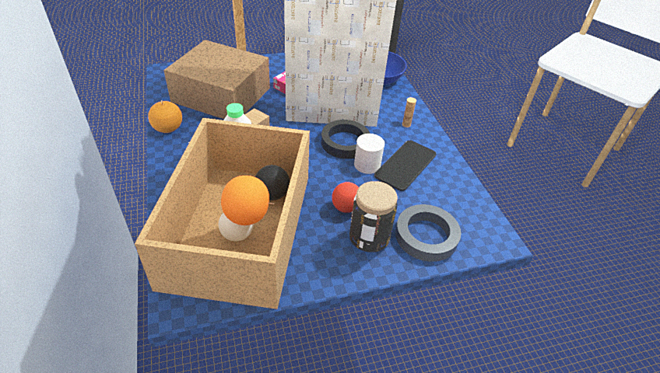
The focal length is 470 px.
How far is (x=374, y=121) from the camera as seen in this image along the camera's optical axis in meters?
1.067

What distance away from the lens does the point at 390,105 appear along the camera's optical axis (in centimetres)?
114.2

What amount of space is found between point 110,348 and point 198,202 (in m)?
0.565

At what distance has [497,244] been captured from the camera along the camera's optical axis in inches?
33.36

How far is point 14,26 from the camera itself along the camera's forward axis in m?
0.874

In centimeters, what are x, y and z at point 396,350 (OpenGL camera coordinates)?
(21.3, -52.8, -150.4)

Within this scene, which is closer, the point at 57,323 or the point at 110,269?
the point at 57,323

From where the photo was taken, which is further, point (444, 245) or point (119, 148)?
point (119, 148)

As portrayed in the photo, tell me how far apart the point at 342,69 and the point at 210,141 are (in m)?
0.310

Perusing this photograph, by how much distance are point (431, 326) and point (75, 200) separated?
1.136m

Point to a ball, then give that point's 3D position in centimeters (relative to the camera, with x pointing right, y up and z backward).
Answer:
[274,181], at (-10.0, 0.9, -84.5)

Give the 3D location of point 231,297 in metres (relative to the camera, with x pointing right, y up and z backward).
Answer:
(-0.152, -0.171, -0.722)

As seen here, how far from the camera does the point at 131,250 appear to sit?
1.616m

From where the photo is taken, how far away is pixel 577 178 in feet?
7.049

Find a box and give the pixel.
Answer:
(217, 78)

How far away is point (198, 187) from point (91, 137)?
2.058 ft

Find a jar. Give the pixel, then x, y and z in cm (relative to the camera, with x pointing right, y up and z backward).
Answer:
[373, 216], at (6.9, -4.8, -75.1)

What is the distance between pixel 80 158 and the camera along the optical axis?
1.170m

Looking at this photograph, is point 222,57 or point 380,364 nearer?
point 222,57

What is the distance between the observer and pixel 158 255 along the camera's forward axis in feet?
2.192
